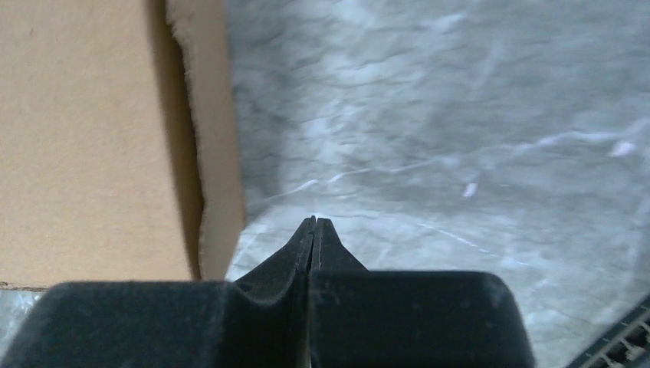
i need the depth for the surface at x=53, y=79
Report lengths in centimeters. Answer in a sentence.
The range from the camera to the surface at x=53, y=79 is 9.9 centimeters.
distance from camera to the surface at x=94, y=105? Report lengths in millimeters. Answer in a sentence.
The range from the camera to the surface at x=94, y=105 is 103 millimeters.
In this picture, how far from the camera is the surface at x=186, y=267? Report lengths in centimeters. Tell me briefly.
The depth of the surface at x=186, y=267 is 12.9 centimeters.
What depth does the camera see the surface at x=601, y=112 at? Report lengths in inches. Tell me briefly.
The surface at x=601, y=112 is at a depth of 6.2 inches.
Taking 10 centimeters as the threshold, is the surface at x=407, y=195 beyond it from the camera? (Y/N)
Y
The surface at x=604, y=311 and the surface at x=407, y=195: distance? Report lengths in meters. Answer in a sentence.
The vector from the surface at x=604, y=311 to the surface at x=407, y=195 has a length of 0.143 meters.
